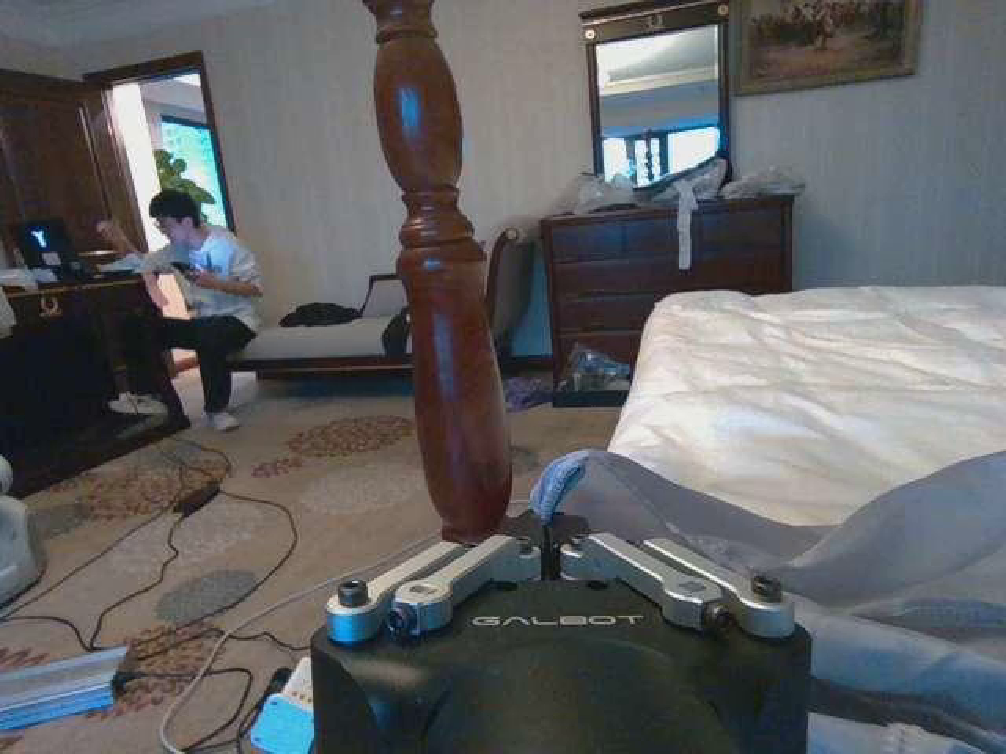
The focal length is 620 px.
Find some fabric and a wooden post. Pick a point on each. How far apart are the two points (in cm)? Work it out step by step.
Fabric: pixel (791, 407), depth ≈ 65.3 cm
Wooden post: pixel (442, 266), depth ≈ 59.5 cm
Difference in the image plane ≈ 38.8 cm
Depth difference = 65.3 − 59.5 = 5.8 cm
Distance = √(difference in the image plane² + depth difference²) = √(38.8² + 5.8²) = 39.2 cm
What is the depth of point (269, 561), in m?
1.75
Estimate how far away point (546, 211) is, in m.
3.25
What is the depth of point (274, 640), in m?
1.38
